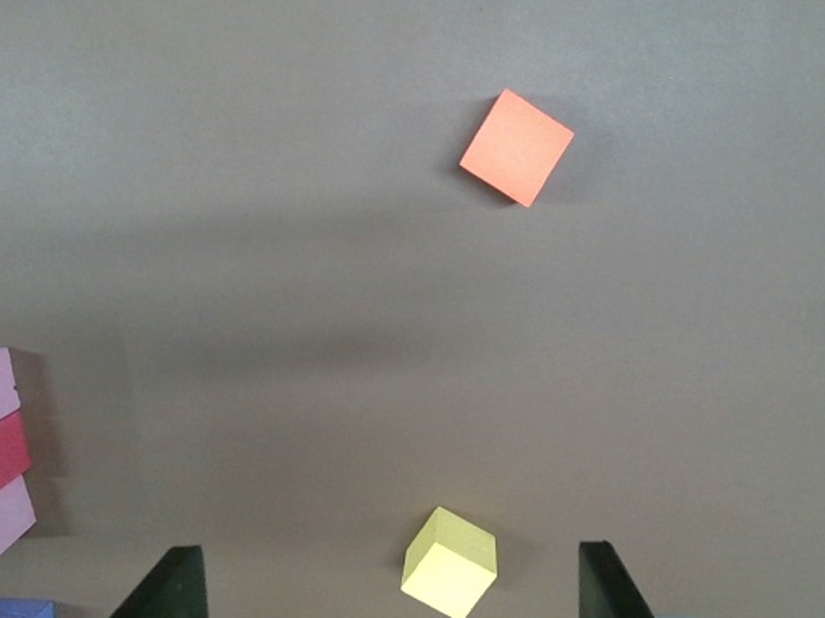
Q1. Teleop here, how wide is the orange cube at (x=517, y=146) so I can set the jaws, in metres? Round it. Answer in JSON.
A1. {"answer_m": 0.06}

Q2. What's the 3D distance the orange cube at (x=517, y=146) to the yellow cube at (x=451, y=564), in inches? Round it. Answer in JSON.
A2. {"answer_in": 14}

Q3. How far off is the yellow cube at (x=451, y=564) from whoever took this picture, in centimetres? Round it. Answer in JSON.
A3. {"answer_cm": 55}

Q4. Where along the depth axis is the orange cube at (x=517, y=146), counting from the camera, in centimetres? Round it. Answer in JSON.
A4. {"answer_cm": 45}

